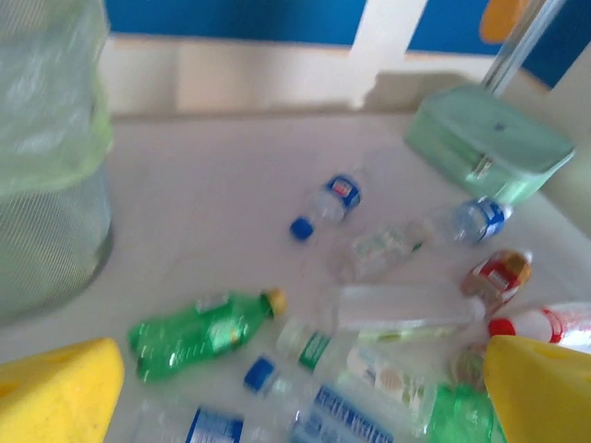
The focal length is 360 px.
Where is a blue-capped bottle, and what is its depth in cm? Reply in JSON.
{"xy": [329, 205], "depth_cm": 50.7}
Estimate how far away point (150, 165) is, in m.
0.56
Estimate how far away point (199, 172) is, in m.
0.57
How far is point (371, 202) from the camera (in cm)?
60.0
